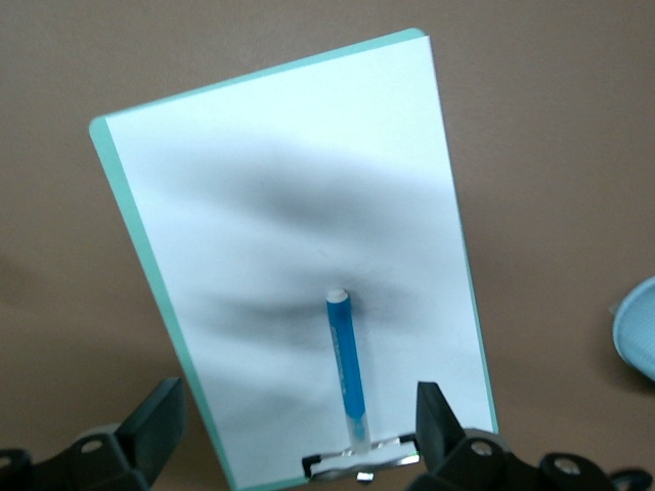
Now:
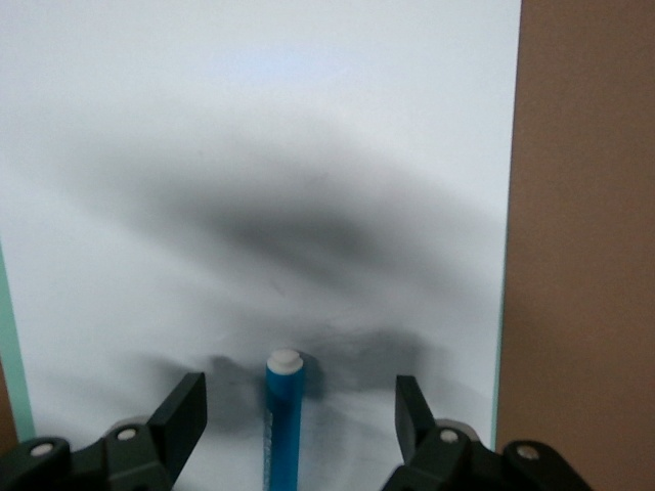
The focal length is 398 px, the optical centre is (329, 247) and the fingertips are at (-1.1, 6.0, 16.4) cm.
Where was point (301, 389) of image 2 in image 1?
[350, 312]
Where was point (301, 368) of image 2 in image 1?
[347, 298]
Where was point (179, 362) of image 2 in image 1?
[269, 300]
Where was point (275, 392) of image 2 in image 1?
[334, 316]
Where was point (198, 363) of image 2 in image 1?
[283, 302]
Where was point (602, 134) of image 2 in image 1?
[500, 117]
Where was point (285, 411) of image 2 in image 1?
[343, 327]
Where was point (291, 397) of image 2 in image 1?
[345, 318]
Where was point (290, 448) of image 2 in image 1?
[351, 351]
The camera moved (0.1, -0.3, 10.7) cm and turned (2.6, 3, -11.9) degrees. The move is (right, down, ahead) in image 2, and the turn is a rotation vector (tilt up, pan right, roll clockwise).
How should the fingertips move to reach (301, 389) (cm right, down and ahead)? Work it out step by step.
Match in image 1: (350, 312)
Lens distortion: small
Corrected for the turn = (350, 312) rotated by (-2.6, -3, 11.9) degrees = (314, 331)
Parallax in y = 331 − 389 = -58 px
Pixels from centre = 331 − 247 = 84 px
Depth = (focal length × move down − pixels from centre × move ahead) ÷ parallax = (398 × (-0.3) − 84 × 10.7) ÷ (-58) = (-119.4 − 898.8) ÷ (-58) = -1018.2 ÷ (-58) = 17.6 cm
Right of the camera = (x − centre x) × depth ÷ focal length = (301 − 329) × 17.6 ÷ 398 = -1.2 cm
Down from the camera = (y − centre y) × depth ÷ focal length = (389 − 247) × 17.6 ÷ 398 = 6.3 cm
Offset = (right, down, depth) − fingertips = (-1.2, 6.3, 17.6) − (-1.1, 6.0, 16.4) = (-0.1, 0.3, 1.2) cm
Is that point where the fingertips would close? maybe
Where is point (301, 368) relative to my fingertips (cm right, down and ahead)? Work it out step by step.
Match in image 1: (347, 298)
Lens distortion: small
Corrected for the turn = (347, 298) rotated by (-2.6, -3, 11.9) degrees = (313, 317)
Parallax in y = 317 − 368 = -51 px
Pixels from centre = 317 − 247 = 70 px
Depth = (focal length × move down − pixels from centre × move ahead) ÷ parallax = (398 × (-0.3) − 70 × 10.7) ÷ (-51) = (-119.4 − 749) ÷ (-51) = -868.4 ÷ (-51) = 17.0 cm
Right of the camera = (x − centre x) × depth ÷ focal length = (301 − 329) × 17.0 ÷ 398 = -1.2 cm
Down from the camera = (y − centre y) × depth ÷ focal length = (368 − 247) × 17.0 ÷ 398 = 5.2 cm
Offset = (right, down, depth) − fingertips = (-1.2, 5.2, 17.0) − (-1.1, 6.0, 16.4) = (-0.1, -0.8, 0.6) cm
Is that point where the fingertips would close? maybe
